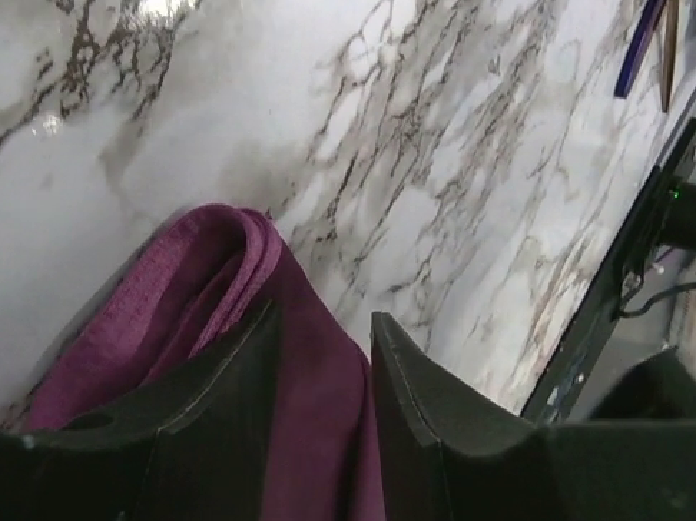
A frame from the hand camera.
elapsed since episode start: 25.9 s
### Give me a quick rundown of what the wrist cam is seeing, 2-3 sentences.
Two dark gripper fingers come in from the bottom edge, with folded maroon fabric between and beside them. The fabric rests on a glossy white surface with grey-brown marble veining. Past the surface's edge on the right there is some dark equipment with a cable and a small green light.

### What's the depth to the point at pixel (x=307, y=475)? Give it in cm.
18.4

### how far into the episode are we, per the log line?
We are 25.9 s into the episode.

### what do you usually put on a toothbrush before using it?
Toothpaste

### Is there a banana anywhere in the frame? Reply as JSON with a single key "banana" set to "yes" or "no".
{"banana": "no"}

